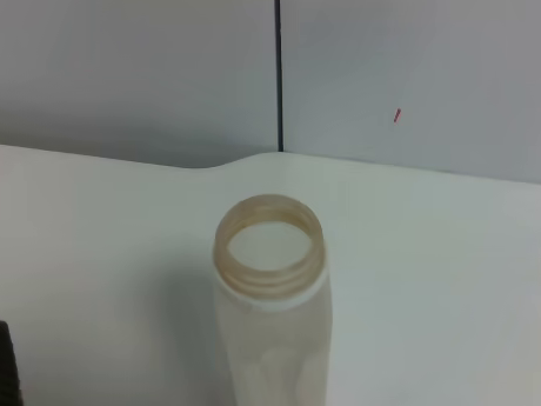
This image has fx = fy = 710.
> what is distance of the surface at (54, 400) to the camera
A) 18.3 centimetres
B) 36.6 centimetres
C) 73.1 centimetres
B
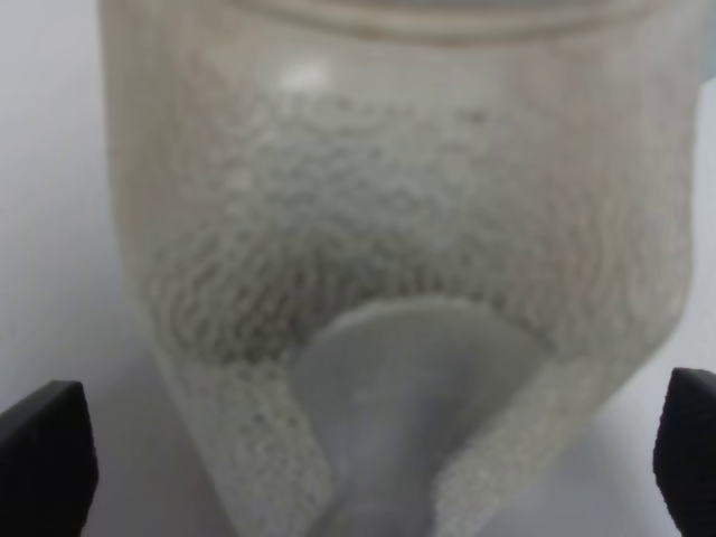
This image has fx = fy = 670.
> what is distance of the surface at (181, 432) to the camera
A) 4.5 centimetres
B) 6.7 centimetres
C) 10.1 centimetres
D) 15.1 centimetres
D
